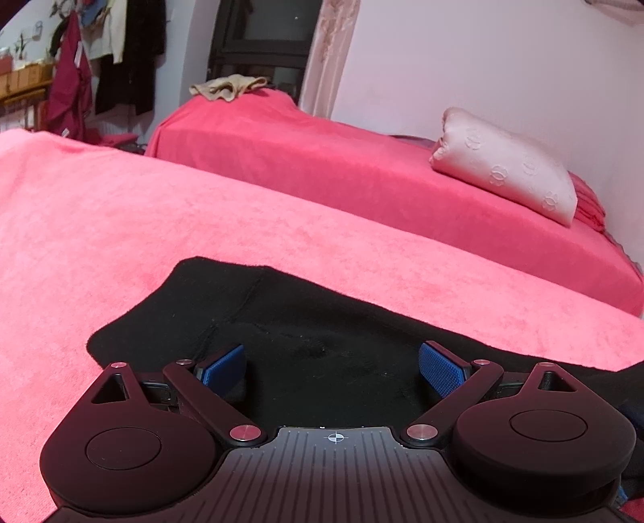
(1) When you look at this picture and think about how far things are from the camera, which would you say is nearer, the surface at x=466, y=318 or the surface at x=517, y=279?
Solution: The surface at x=466, y=318
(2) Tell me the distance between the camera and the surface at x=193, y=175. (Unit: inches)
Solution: 14.5 inches
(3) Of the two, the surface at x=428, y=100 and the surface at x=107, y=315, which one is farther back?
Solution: The surface at x=428, y=100
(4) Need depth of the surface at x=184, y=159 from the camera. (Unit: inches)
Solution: 31.8 inches
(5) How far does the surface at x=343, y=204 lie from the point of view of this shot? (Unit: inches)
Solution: 29.5 inches
